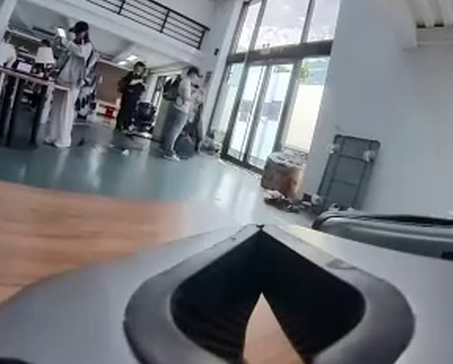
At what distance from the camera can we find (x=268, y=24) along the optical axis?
4.584m

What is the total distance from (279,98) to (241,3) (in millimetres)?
3343

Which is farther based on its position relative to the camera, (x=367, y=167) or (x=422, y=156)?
(x=367, y=167)

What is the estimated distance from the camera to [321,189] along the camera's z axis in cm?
310.0

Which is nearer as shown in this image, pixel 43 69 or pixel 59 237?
pixel 59 237

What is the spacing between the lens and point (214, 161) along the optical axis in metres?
4.998

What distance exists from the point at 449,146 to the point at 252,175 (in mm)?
3226

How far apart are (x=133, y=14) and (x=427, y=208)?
6.924 m

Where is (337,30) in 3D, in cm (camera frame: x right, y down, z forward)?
(171.6, -227.3, 290.3)

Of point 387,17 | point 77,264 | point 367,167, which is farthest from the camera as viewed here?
point 367,167

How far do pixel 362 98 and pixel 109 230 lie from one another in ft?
10.370

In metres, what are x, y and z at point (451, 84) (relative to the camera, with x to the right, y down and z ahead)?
(2.519, -0.920, 1.804)

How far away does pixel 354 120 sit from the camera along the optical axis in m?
2.798

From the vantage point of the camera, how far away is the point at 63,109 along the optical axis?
2.551 meters

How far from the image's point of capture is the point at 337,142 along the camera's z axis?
2963 millimetres

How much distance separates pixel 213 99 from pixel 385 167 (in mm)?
4570

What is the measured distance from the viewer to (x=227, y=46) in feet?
18.189

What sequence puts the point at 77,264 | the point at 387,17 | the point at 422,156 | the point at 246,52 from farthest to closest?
the point at 246,52, the point at 422,156, the point at 387,17, the point at 77,264

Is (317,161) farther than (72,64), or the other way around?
(317,161)

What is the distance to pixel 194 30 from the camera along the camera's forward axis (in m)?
5.823

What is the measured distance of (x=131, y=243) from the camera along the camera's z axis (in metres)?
0.674

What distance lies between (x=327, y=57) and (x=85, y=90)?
12.354ft

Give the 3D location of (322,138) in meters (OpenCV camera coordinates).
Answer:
(1.373, -0.584, 3.174)
